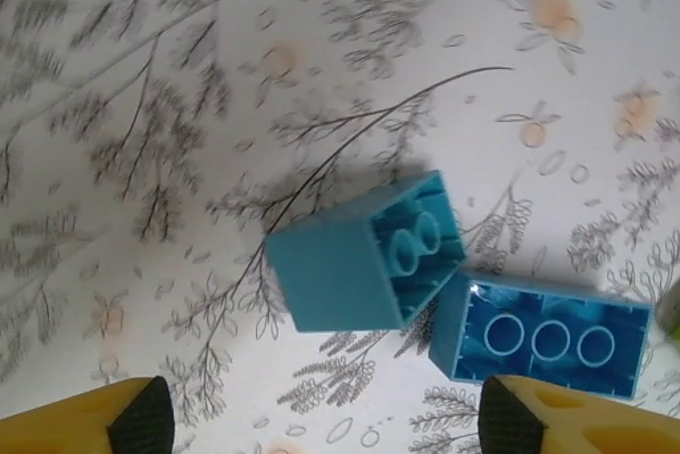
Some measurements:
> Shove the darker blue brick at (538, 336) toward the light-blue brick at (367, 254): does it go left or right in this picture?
left
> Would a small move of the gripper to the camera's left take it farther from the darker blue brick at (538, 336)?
yes
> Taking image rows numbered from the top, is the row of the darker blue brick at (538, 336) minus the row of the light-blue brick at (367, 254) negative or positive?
positive
